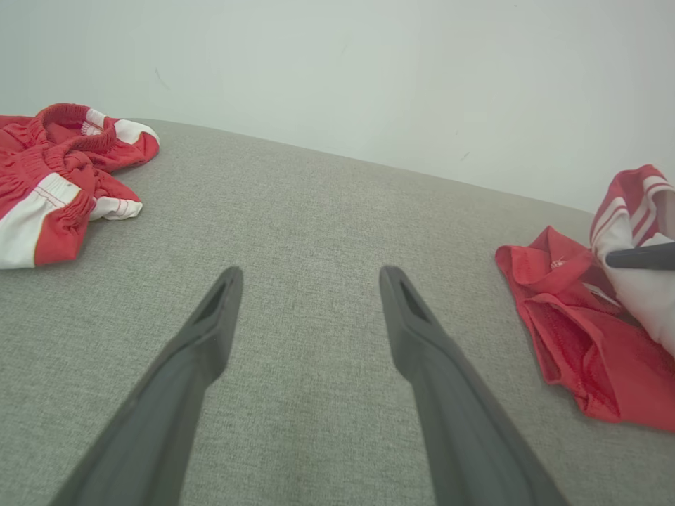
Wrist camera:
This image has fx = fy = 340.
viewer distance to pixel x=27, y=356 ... 6.2 inches
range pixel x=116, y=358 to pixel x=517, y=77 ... 27.5 inches
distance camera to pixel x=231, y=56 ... 22.8 inches
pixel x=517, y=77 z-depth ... 23.6 inches
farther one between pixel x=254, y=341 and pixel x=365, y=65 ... Pixel x=365, y=65
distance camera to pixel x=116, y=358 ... 6.6 inches
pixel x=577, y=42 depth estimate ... 22.5 inches
